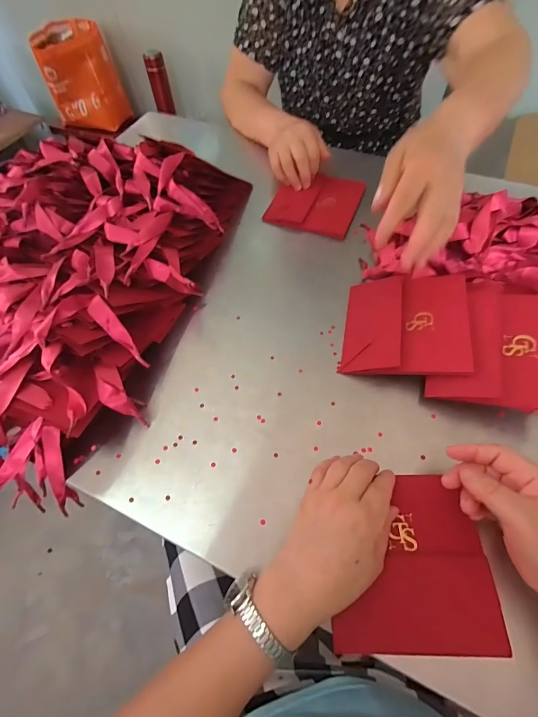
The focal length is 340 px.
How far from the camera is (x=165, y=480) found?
1.165 ft

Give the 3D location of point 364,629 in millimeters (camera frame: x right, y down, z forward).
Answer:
(81, 229, 285)

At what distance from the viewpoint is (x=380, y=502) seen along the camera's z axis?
0.948 feet

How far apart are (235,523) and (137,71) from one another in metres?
1.66

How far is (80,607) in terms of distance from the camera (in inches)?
38.65

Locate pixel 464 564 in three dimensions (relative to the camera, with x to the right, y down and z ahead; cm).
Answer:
(17.3, 18.3, 29.8)

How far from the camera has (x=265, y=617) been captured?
258 millimetres

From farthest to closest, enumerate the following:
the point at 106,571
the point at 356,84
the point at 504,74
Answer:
the point at 106,571
the point at 356,84
the point at 504,74

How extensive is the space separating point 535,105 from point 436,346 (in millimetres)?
1049

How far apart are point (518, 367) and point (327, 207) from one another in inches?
14.43

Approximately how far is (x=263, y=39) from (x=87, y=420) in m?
0.80

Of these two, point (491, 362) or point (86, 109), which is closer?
point (491, 362)

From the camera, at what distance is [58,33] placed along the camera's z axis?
1203 millimetres

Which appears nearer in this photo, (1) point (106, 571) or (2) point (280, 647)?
(2) point (280, 647)

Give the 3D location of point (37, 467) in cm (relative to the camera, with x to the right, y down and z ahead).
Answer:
(-25.0, 11.8, 36.4)

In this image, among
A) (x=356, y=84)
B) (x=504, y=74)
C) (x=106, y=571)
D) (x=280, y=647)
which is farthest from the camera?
(x=106, y=571)

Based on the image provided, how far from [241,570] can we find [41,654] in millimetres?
1069

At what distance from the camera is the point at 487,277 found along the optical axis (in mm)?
434

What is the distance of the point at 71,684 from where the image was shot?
3.057 ft

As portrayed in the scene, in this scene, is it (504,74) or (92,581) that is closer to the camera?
(504,74)

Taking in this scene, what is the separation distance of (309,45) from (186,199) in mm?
498

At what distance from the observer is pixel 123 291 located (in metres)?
0.41

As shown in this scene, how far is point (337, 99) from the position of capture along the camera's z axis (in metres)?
0.72
